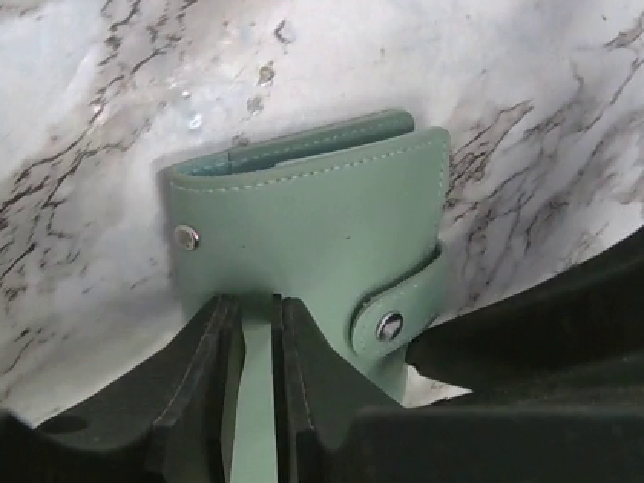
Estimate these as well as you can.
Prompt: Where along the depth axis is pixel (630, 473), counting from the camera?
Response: 0.033 meters

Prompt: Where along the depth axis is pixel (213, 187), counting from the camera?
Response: 0.134 meters

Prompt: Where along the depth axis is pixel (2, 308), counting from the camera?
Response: 0.128 meters

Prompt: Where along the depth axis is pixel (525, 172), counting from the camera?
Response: 0.220 meters

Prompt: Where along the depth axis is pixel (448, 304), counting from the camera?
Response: 0.223 meters

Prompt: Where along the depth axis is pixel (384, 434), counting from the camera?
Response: 0.033 meters

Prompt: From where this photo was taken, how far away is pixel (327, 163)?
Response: 0.146 meters

